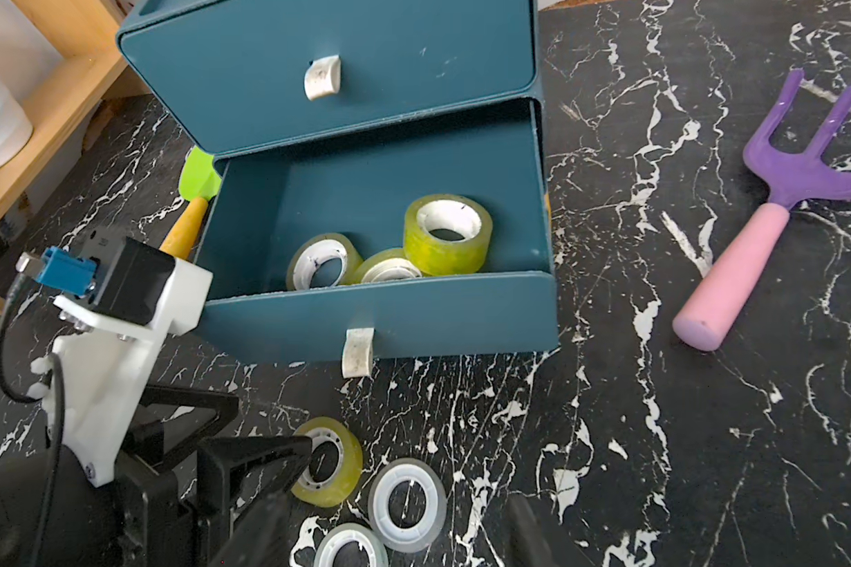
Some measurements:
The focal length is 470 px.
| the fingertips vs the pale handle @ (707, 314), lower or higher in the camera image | lower |
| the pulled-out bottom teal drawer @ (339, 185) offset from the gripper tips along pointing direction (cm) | 24 |
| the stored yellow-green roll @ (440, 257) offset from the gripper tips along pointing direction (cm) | 15 |
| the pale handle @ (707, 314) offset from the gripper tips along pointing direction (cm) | 16 |
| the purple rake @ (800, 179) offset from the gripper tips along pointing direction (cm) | 23 |
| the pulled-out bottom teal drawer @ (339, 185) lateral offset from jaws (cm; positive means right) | -4 |
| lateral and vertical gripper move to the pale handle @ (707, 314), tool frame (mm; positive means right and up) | (+172, -57) |
